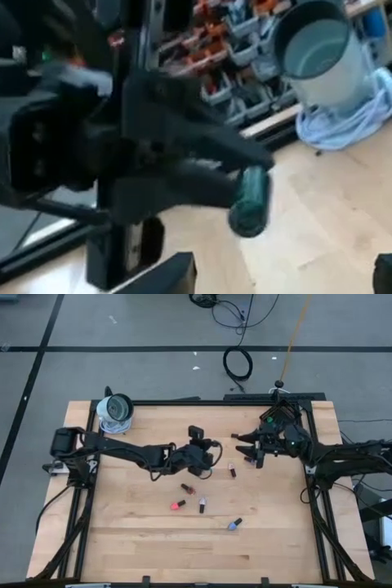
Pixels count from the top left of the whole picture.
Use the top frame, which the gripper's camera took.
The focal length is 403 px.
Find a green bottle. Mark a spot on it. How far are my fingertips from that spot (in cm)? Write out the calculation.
Where the fingertips would meet: pixel (282, 267), depth ≈ 10.9 cm
Green bottle: pixel (247, 201), depth ≈ 16.6 cm
Forward = object depth - fingertip depth = 16.6 - 10.9 = 5.7 cm
Right of the fingertips ≈ -0.9 cm
Down from the fingertips ≈ -1.8 cm
Straight-line distance = sqrt(forward^2 + right^2 + down^2) = sqrt(5.7^2 + (-0.9)^2 + (-1.8)^2) = 6.0 cm
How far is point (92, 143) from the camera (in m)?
0.200
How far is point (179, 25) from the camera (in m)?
0.224
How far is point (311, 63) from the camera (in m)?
0.576
